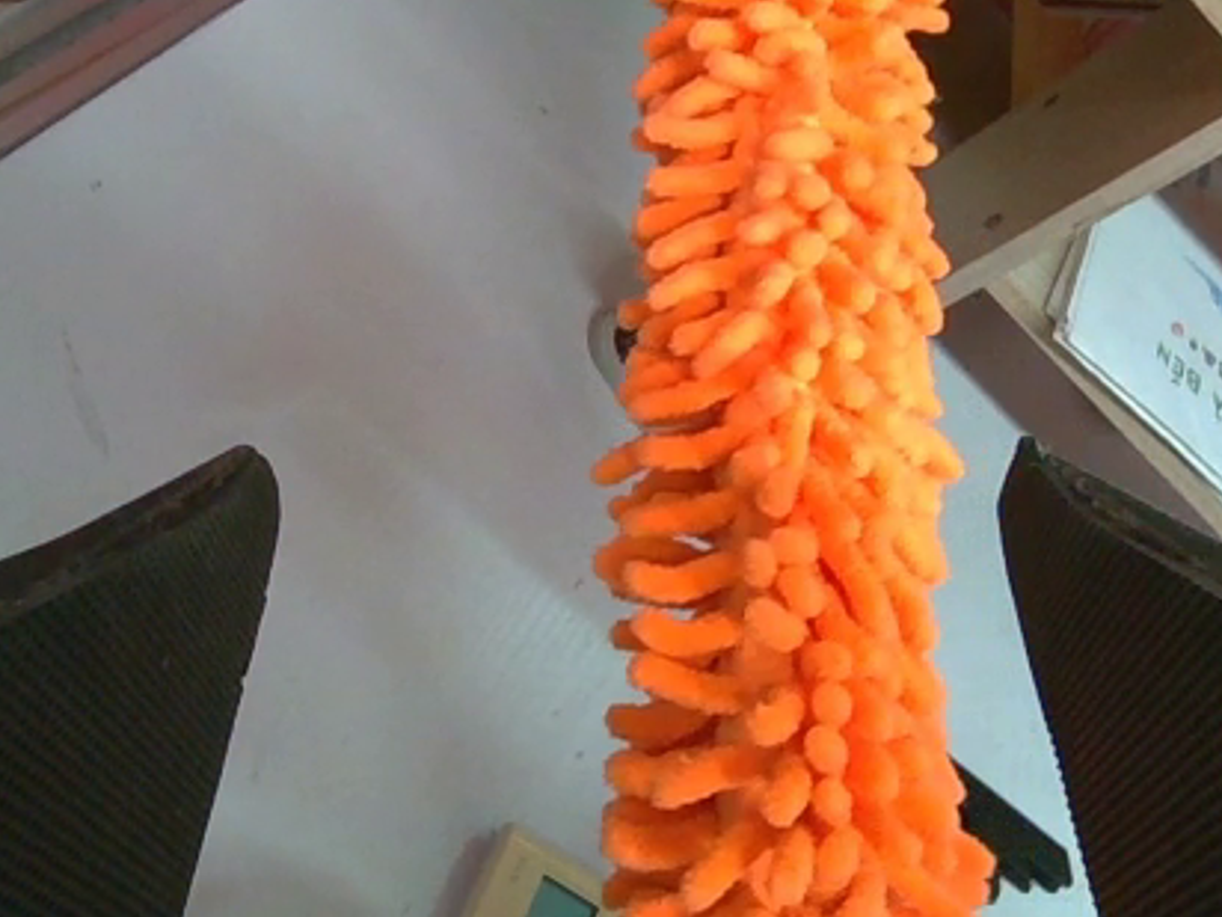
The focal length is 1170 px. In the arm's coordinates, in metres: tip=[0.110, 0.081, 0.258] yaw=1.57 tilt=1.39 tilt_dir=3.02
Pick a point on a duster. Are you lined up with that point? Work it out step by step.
Duster: at (784, 363)
Going straight down, the gripper lands at: (175, 729)
Gap right in the image ≈ 0.061 m
Gap up in the image ≈ 0.047 m
Image right, in the arm's axes = (cos(yaw), sin(yaw)) = (cos(1.57), sin(1.57)) = (0.001, 1.000)
Image up, in the arm's axes = (-sin(yaw), cos(yaw)) = (-1.000, 0.001)
Move = gap right · image right + gap up · image up = 0.061 · (0.001, 1.000) + 0.047 · (-1.000, 0.001) = (-0.047, 0.061) m
Goal = tip + move = (0.110, 0.081) + (-0.047, 0.061) = (0.063, 0.142) m
Distance to move = √((-0.047)² + 0.061²) = 0.077 m
Lined up (within 0.02 m)? 0.077 ≥ 0.02, so no
